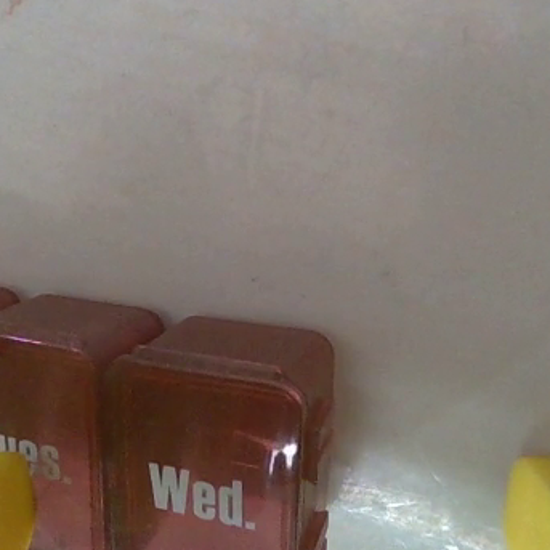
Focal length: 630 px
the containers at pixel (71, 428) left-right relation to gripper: left
